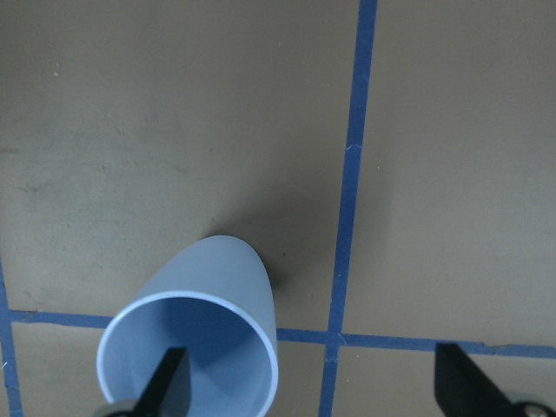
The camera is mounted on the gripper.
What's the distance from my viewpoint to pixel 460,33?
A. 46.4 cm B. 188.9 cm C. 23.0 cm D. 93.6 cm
C. 23.0 cm
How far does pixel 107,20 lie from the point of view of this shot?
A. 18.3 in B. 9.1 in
B. 9.1 in
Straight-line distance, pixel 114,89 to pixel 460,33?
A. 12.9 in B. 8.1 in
B. 8.1 in
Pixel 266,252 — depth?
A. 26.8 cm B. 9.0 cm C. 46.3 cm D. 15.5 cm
A. 26.8 cm
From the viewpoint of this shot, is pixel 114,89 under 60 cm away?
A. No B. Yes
B. Yes
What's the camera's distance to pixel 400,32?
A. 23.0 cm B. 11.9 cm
A. 23.0 cm
